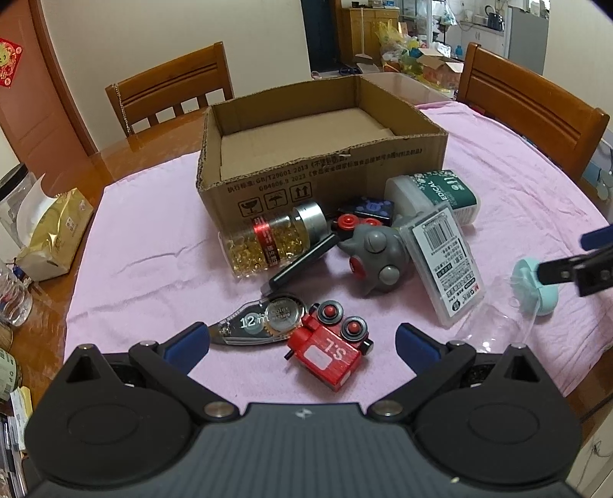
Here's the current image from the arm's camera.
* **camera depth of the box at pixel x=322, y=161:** 236 mm.
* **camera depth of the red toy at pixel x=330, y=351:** 179 mm.
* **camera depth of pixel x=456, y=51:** 3094 mm.
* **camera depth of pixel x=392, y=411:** 57 mm.
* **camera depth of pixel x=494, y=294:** 211 mm.
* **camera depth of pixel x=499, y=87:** 442 mm.
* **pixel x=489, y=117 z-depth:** 505 mm.
